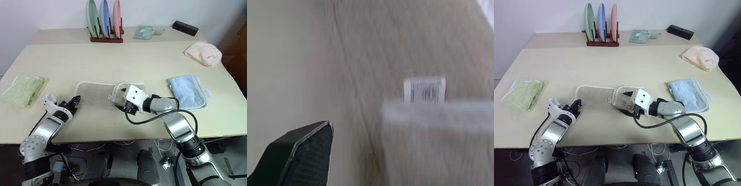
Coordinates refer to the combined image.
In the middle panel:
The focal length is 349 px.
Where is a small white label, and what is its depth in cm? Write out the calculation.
Pixel: (424, 90)
Opposite edges: (403, 89), (445, 89)
Apparent span = 445 − 403 = 42 px
Physical span ≈ 2.0 cm
Depth = focal length × physical span ÷ apparent span = 349 × 2.0 ÷ 42 = 16.6 cm
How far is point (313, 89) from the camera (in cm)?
16.2
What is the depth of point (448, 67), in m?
0.181
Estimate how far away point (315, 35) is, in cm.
18.1
